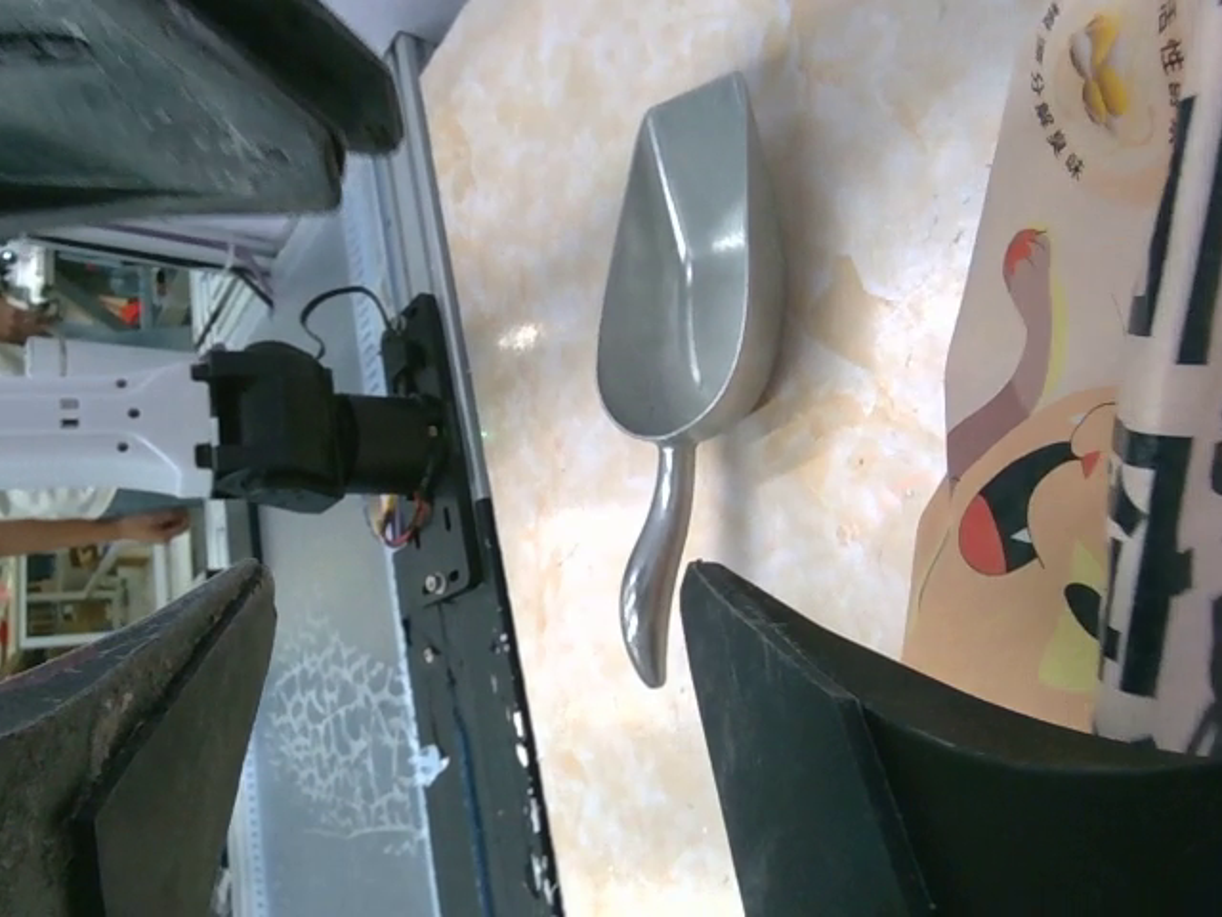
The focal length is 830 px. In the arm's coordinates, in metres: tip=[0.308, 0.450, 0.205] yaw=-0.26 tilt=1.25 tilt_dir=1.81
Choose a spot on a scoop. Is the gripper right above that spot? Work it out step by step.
Scoop: pixel (692, 314)
Where the gripper would land: (973, 572)
Gap right in the picture ≈ -0.110 m
Gap up in the picture ≈ 0.108 m
Picture right, in the arm's axes = (cos(yaw), sin(yaw)) = (cos(-0.26), sin(-0.26)) = (0.966, -0.257)
Picture up, in the arm's axes = (-sin(yaw), cos(yaw)) = (0.257, 0.966)
Move = gap right × picture right + gap up × picture up = -0.110 × (0.966, -0.257) + 0.108 × (0.257, 0.966) = (-0.079, 0.133) m
Target = tip + move = (0.308, 0.450) + (-0.079, 0.133) = (0.229, 0.583) m
Length of the move = √((-0.079)² + 0.133²) = 0.155 m
Lined up (within 0.02 m)? 0.155 ≥ 0.02, so no
